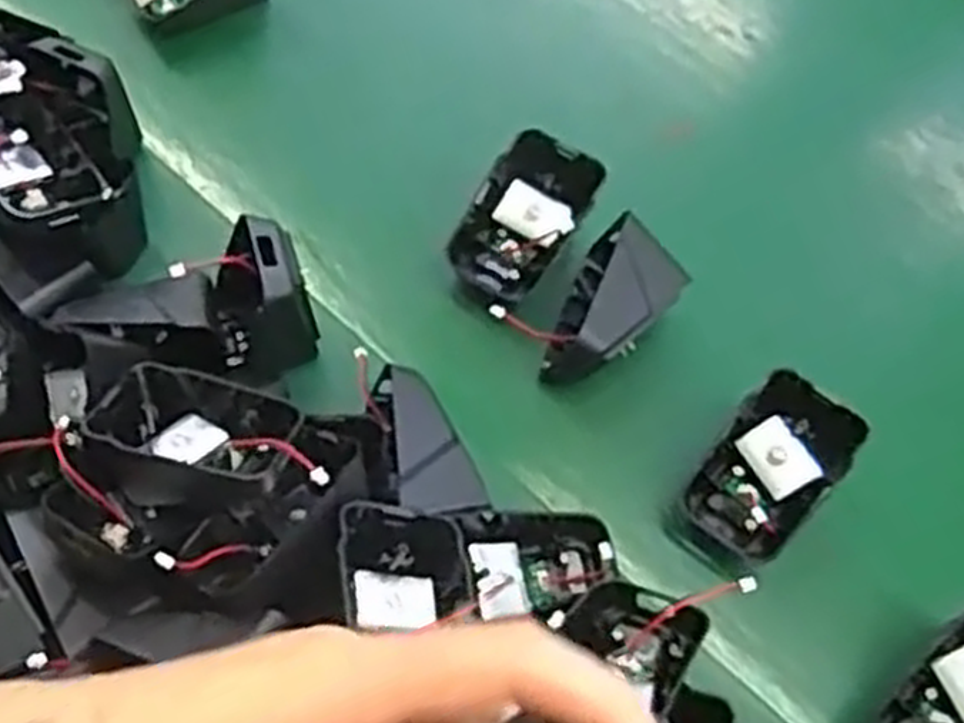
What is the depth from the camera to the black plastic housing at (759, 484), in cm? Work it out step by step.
Edge pixels: (823, 394), (714, 559)
Actual size across the view: about 7.6 cm
Apparent size = sqrt((823 - 714)^2 + (559 - 394)^2) = 198 px
Focal length: about 1110 px
Depth = focal length * actual size / apparent size = 1110 * 7.6 / 198 = 42.6 cm
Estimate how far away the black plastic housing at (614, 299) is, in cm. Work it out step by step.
Edge pixels: (660, 243), (539, 380)
Actual size across the view: about 7.5 cm
Apparent size = sqrt((660 - 539)^2 + (380 - 243)^2) = 183 px
Depth = focal length * actual size / apparent size = 1110 * 7.5 / 183 = 45.5 cm
